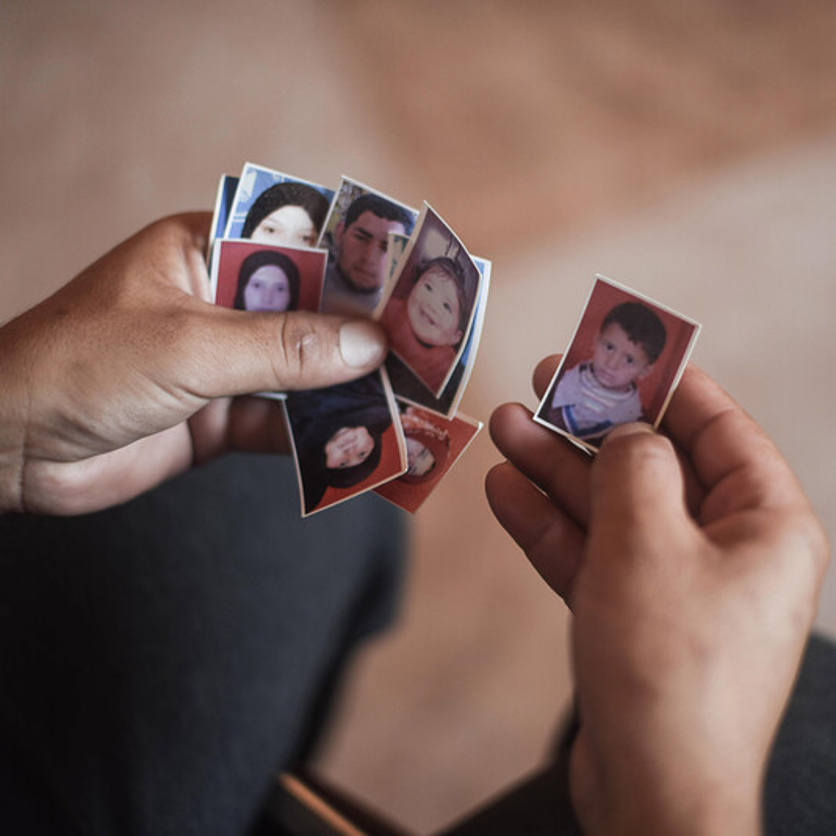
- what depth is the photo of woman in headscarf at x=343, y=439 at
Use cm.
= 26.5
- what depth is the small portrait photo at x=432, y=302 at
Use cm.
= 25.2
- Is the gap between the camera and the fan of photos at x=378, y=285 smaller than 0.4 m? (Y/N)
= Y.
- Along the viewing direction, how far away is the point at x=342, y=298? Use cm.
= 26.6
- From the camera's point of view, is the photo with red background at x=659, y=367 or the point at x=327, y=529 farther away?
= point at x=327, y=529
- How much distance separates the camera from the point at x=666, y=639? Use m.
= 0.188
